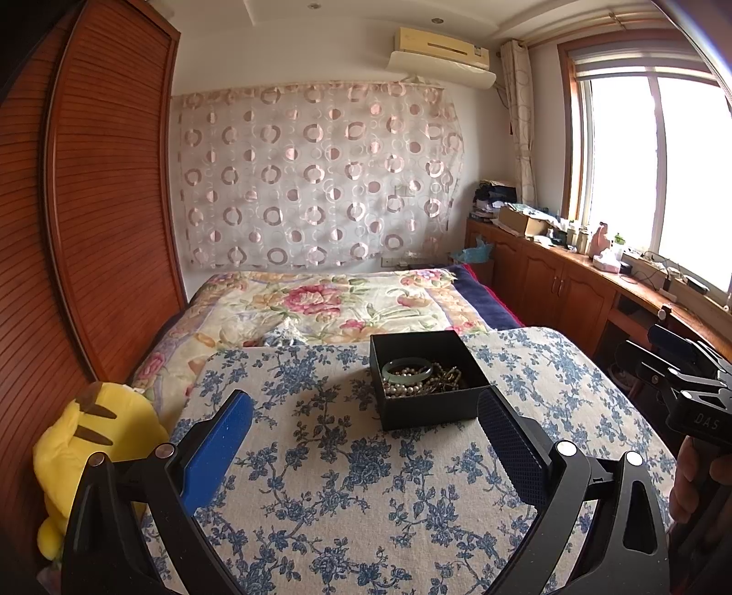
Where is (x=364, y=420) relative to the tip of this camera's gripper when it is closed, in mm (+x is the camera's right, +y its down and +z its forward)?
(-1, 99, 196)

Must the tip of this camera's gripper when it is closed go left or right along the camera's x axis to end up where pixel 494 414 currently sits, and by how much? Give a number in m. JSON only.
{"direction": "right", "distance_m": 0.048}

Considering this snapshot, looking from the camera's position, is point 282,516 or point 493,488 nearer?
point 282,516

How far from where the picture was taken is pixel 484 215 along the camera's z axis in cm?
208.7

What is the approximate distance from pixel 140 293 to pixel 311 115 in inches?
65.96

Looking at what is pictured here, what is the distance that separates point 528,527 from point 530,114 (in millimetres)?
2510

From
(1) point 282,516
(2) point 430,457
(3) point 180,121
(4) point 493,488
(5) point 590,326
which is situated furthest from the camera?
(3) point 180,121

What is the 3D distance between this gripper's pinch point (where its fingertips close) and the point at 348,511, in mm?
180

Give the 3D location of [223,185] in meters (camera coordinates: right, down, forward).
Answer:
(-1.073, -0.949, 1.778)

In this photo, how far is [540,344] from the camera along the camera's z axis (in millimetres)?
465

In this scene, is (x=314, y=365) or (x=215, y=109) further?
(x=215, y=109)

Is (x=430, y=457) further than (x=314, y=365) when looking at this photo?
No

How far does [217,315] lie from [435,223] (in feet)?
5.939

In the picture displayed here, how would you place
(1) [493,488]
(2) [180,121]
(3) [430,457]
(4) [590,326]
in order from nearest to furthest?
(1) [493,488] < (3) [430,457] < (4) [590,326] < (2) [180,121]

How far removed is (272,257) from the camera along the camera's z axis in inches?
82.98

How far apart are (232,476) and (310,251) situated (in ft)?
6.686

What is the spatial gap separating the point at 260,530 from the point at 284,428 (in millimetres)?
135

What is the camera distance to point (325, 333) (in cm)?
99.6

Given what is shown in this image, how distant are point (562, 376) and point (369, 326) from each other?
74.4 centimetres

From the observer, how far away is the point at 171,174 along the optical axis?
1.618m

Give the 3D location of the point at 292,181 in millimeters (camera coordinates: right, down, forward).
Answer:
(-545, -965, 1879)

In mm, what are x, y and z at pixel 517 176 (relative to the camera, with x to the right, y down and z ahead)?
(1221, -1089, 1845)

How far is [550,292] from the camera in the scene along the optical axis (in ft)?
4.658

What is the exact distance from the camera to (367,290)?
1.371 metres

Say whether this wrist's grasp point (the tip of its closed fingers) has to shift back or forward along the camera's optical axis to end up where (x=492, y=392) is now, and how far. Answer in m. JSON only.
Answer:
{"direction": "back", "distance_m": 0.033}

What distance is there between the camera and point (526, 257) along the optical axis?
5.257 feet

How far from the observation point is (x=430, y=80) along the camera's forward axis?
166.3cm
